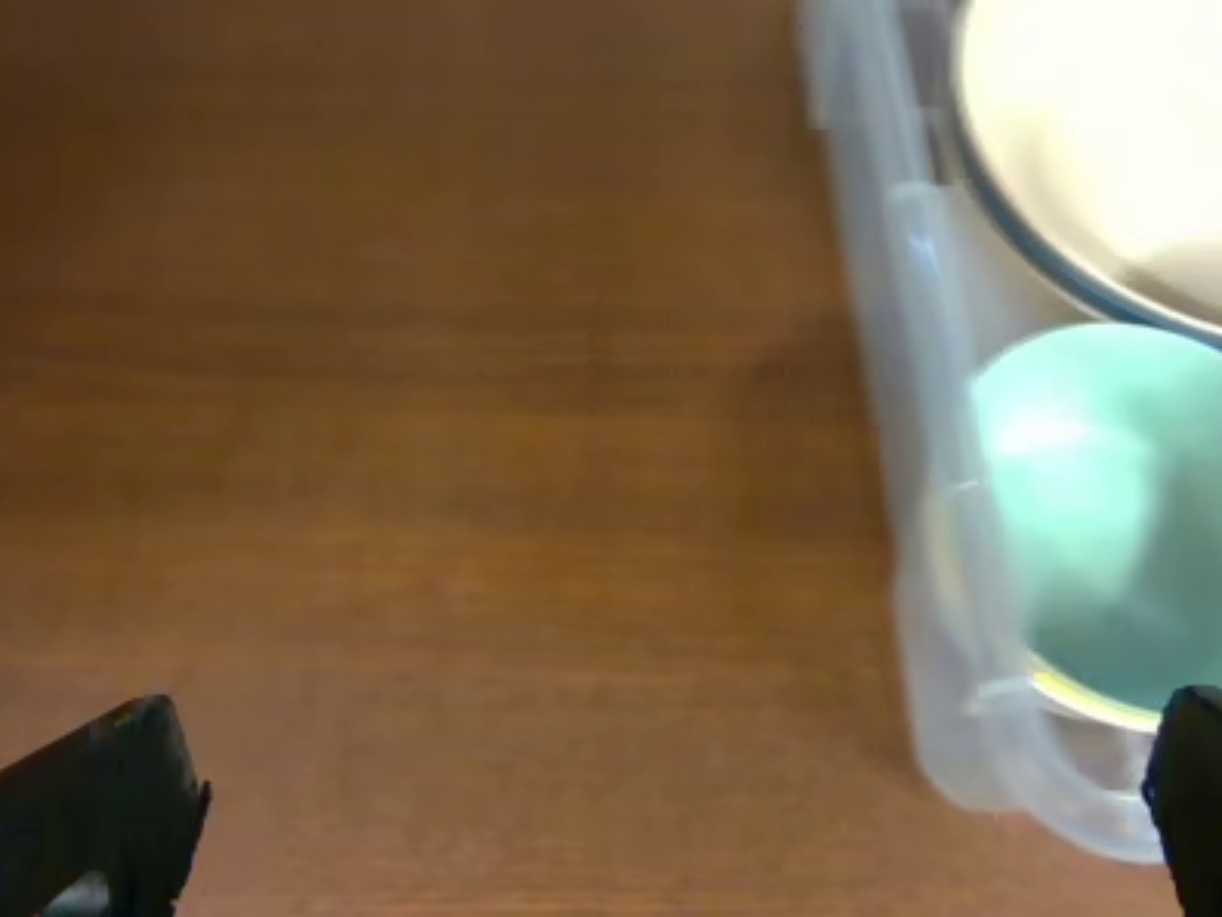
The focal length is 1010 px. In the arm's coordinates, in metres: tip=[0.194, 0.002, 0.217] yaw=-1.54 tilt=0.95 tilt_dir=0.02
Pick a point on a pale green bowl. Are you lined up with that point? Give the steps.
Pale green bowl: at (1186, 523)
Spot straight below the gripper: (661, 875)
Error right in the image ~ 0.169 m
Error up in the image ~ 0.105 m
Image right, in the arm's axes = (cos(yaw), sin(yaw)) = (cos(-1.54), sin(-1.54)) = (0.031, -1.000)
Image up, in the arm's axes = (-sin(yaw), cos(yaw)) = (1.000, 0.031)
Move = error right * image right + error up * image up = 0.169 * (0.031, -1.000) + 0.105 * (1.000, 0.031) = (0.110, -0.166) m
Target = tip + move = (0.194, 0.002) + (0.110, -0.166) = (0.304, -0.164) m
Distance to move = sqrt(0.110**2 + (-0.166)**2) = 0.199 m
Lined up (within 0.02 m)? 0.199 >= 0.02, so no
